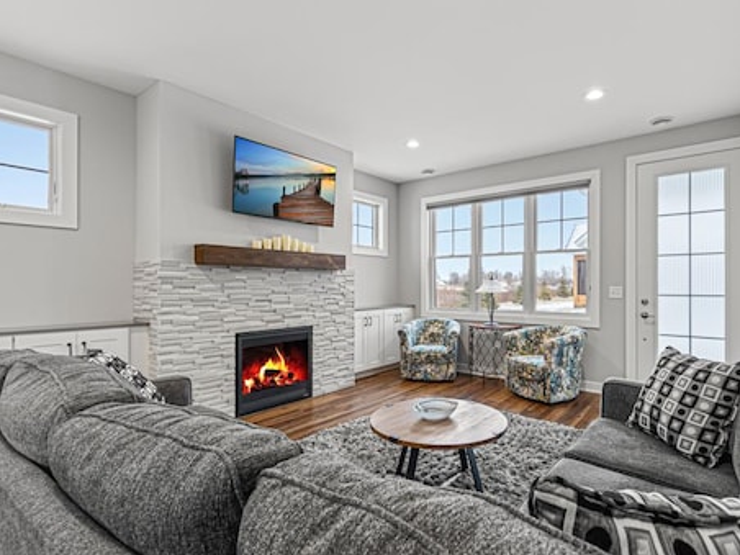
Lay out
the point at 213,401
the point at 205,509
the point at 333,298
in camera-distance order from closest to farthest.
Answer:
the point at 205,509, the point at 213,401, the point at 333,298

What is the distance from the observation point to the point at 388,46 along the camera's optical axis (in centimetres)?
270

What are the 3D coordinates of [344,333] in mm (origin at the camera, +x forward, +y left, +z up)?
(4743, 241, -604)

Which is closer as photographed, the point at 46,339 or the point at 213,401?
the point at 46,339

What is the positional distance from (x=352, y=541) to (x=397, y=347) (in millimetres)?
5209

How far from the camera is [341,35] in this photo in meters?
2.62

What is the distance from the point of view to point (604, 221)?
13.7 feet

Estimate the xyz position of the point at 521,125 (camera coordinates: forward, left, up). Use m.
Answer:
(3.85, -1.42, 1.41)

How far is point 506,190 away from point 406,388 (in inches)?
101

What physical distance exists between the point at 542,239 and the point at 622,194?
3.28 ft

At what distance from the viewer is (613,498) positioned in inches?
21.2

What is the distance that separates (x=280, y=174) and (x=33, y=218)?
178 cm

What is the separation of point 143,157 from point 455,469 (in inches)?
128

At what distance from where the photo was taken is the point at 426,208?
5816 millimetres

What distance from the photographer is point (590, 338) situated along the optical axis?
428 cm

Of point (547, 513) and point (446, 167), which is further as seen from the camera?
point (446, 167)

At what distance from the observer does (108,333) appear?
3284 mm

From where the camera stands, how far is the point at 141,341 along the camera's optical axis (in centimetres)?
346

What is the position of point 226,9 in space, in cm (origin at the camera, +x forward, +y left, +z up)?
(246, 76, 146)

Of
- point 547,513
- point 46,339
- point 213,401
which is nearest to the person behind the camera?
point 547,513

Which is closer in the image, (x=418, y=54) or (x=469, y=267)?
(x=418, y=54)

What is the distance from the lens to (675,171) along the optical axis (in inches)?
146

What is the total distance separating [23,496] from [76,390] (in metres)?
0.25
